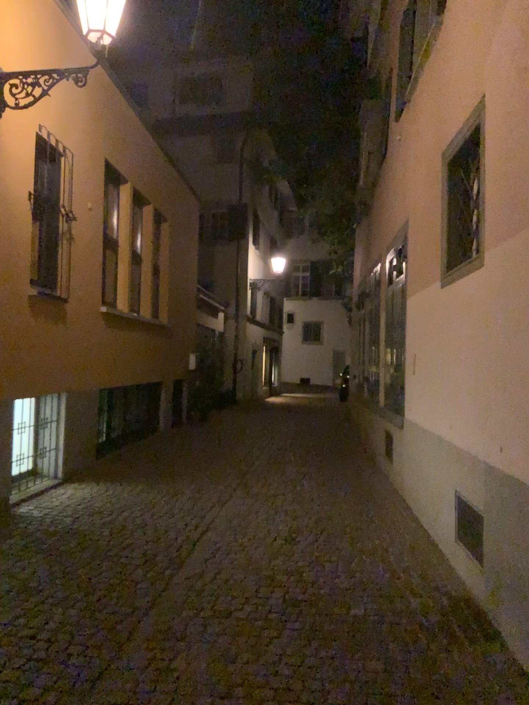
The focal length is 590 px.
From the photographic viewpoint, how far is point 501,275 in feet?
10.9

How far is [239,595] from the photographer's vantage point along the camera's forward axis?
3.75m

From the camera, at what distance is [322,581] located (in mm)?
3973

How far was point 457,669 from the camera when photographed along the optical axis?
113 inches

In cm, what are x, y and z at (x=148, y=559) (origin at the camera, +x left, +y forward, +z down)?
(84, 434, 158)

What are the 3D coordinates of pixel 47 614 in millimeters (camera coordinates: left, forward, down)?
(1244, 3389, 1548)

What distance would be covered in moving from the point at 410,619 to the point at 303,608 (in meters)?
0.63

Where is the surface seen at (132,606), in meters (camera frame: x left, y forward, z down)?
(0.79, 3.56, 1.57)

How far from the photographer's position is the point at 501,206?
11.2 ft

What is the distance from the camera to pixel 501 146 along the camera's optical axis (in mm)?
3428

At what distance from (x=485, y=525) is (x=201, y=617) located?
5.80 ft

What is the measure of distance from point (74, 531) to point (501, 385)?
3501 mm

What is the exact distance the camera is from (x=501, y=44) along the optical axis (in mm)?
3396

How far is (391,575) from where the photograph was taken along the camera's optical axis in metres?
4.07

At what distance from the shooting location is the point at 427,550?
180 inches
